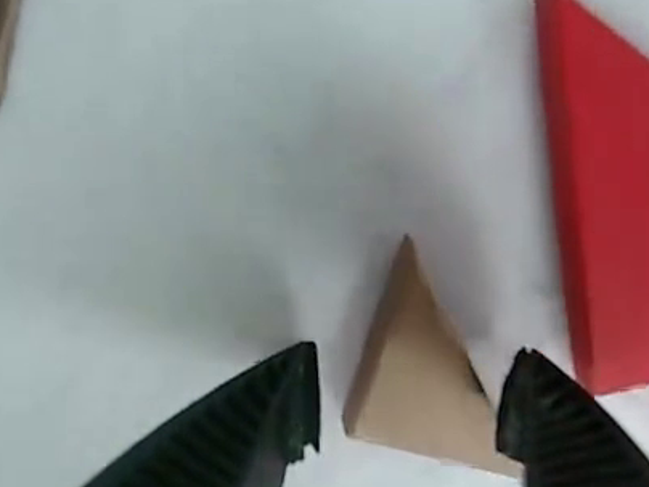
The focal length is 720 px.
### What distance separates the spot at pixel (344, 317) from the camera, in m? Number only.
0.126

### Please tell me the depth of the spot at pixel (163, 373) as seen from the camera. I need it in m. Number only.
0.125

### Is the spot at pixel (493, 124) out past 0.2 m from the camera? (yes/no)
No.

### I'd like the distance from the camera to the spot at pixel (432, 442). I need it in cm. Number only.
13.3

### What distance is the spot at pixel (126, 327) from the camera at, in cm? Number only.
12.2

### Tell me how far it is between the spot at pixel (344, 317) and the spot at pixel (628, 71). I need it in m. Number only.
0.062

